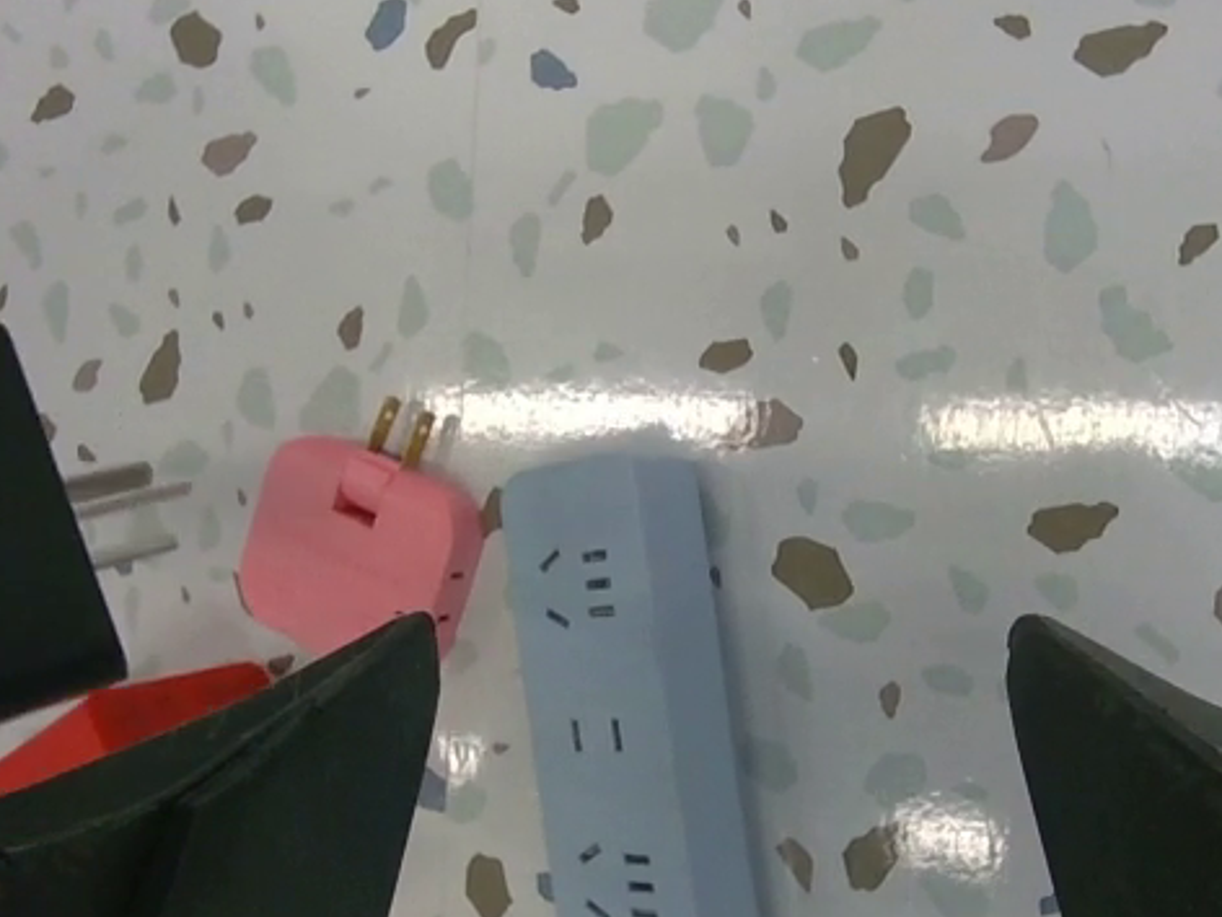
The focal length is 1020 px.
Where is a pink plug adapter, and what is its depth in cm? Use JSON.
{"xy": [361, 560], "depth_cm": 27.7}
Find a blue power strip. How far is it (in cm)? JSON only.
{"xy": [645, 788], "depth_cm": 23.3}
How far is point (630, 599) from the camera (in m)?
0.233
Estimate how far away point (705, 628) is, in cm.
24.6
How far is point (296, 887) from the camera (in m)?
0.102
